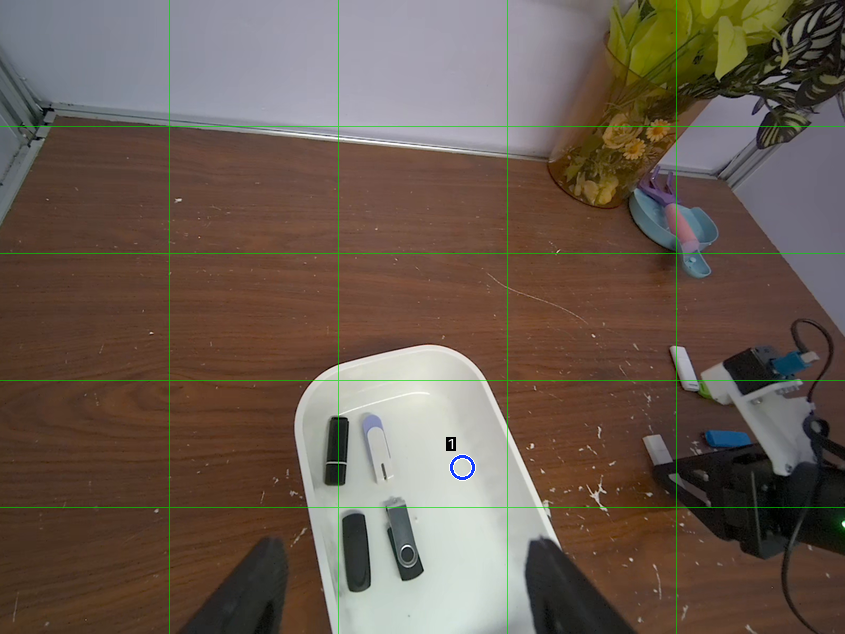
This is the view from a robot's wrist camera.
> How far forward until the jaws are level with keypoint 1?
18.5 centimetres.
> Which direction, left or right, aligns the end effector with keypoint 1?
Right.
